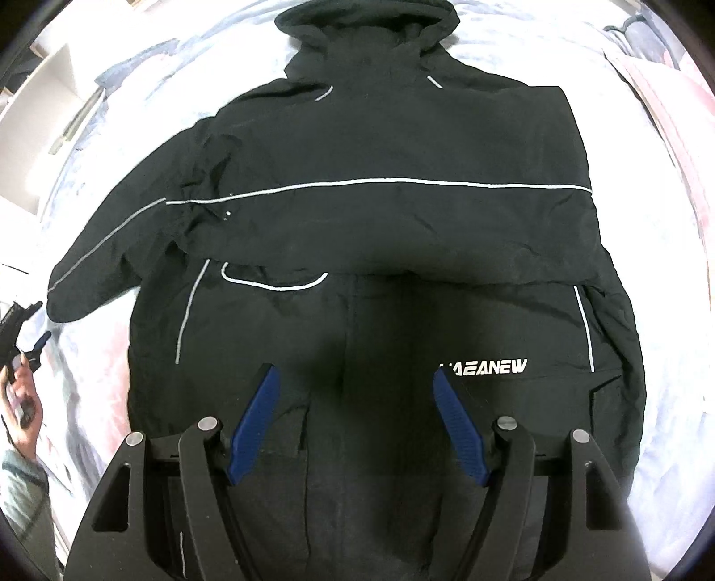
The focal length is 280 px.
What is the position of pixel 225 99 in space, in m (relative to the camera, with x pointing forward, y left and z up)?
(0.287, 0.187, 0.285)

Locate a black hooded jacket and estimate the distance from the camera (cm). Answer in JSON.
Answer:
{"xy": [380, 233], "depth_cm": 20.5}

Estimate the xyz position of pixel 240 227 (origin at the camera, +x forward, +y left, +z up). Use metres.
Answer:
(0.224, 0.101, 0.063)

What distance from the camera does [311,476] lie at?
0.580 feet

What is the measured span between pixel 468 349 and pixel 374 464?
10.7 centimetres

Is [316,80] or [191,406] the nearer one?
[191,406]

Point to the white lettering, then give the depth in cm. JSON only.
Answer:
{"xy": [486, 368], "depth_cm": 17.8}

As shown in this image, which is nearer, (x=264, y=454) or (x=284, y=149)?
(x=264, y=454)

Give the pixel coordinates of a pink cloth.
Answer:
(661, 103)

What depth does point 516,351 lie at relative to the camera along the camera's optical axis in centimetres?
17.8

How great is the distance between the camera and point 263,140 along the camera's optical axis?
236 millimetres

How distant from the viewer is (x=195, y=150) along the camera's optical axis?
0.255 metres

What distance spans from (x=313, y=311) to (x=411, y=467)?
0.453 ft

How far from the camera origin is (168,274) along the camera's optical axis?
0.233 m

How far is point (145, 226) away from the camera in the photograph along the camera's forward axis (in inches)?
9.61

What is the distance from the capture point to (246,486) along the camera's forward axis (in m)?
0.179

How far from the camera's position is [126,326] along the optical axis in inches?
9.55

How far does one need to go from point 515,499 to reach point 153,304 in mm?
306

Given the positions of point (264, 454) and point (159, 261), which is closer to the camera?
point (264, 454)

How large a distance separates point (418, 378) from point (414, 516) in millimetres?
111
